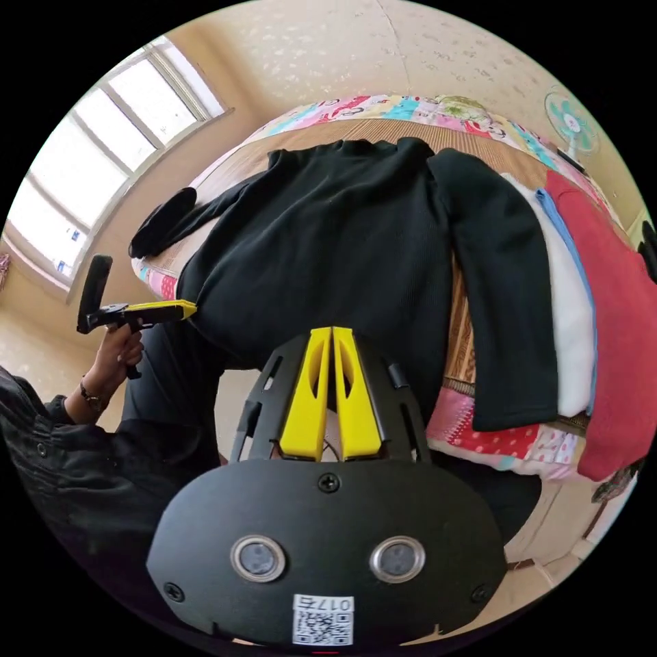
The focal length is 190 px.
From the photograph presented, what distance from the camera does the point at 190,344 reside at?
14.26 inches

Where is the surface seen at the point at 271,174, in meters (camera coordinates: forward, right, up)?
(0.309, -0.117, 0.332)

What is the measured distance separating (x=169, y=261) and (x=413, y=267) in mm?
573

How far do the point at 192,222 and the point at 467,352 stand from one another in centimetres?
70.8

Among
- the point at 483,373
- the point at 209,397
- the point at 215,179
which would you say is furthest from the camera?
the point at 215,179

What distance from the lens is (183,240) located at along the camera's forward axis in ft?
1.345

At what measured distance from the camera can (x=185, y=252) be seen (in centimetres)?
37.5

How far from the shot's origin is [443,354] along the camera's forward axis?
6.05 inches

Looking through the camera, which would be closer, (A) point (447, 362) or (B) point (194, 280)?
(A) point (447, 362)

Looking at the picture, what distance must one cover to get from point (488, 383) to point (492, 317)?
65mm

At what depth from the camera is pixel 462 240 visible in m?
0.179

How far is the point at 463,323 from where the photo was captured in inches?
6.52

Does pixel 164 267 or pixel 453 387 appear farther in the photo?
pixel 164 267

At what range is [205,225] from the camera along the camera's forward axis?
393 mm

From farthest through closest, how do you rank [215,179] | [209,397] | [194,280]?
1. [215,179]
2. [209,397]
3. [194,280]

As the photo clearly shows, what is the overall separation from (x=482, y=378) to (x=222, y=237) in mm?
416

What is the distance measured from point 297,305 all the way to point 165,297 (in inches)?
15.74

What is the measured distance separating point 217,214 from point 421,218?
46.9 centimetres

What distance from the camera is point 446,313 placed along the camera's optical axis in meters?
0.160

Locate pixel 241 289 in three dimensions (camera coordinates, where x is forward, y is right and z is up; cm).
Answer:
(22.8, -11.0, 5.7)

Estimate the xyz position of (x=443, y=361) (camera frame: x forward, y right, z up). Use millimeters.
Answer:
(153, 105, -25)

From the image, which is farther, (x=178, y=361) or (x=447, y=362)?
(x=178, y=361)

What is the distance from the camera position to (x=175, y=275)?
34.5cm
